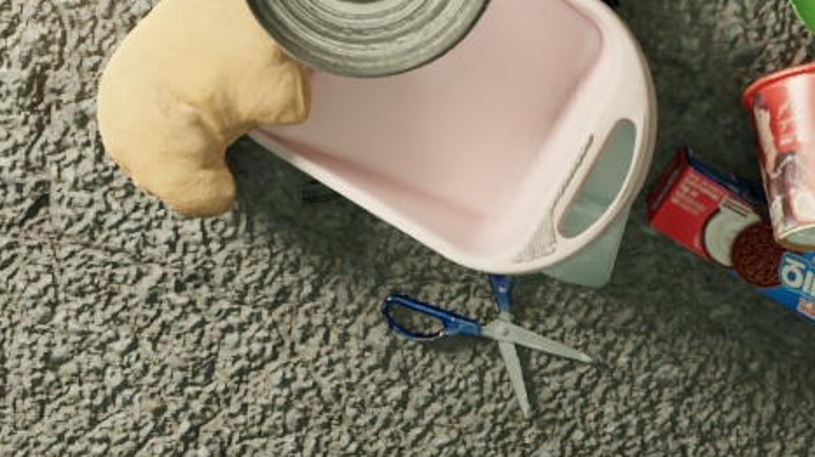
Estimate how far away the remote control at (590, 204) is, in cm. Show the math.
Edge pixels: (630, 122), (572, 284)
Real size across the view ≈ 12.8 cm
Size in the image = √((630 − 572)² + (284 − 122)²) = 172 px
Focal length ≈ 1600 px
Distance from the camera = focal length × real size ÷ size in the image = 1600 × 12.8 ÷ 172 = 119.1 cm
